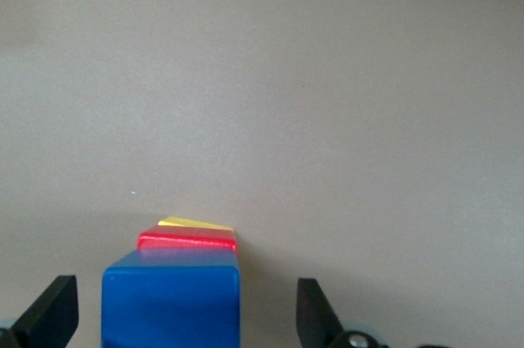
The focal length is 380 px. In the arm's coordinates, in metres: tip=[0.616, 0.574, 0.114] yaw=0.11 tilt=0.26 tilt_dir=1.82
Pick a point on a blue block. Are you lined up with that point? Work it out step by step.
Blue block: at (172, 318)
Spot straight below the gripper: (191, 287)
Gap right in the picture ≈ -0.006 m
Gap up in the picture ≈ -0.007 m
Picture right, in the arm's axes = (cos(yaw), sin(yaw)) = (cos(0.11), sin(0.11)) = (0.994, 0.110)
Picture up, in the arm's axes = (-sin(yaw), cos(yaw)) = (-0.110, 0.994)
Move = gap right * picture right + gap up * picture up = -0.006 * (0.994, 0.110) + (-0.007) * (-0.110, 0.994) = (-0.005, -0.008) m
Target = tip + move = (0.616, 0.574) + (-0.005, -0.008) = (0.611, 0.566) m
Distance to move = sqrt((-0.005)^2 + (-0.008)^2) = 0.009 m
Lined up (within 0.02 m)? 0.009 < 0.02, so yes
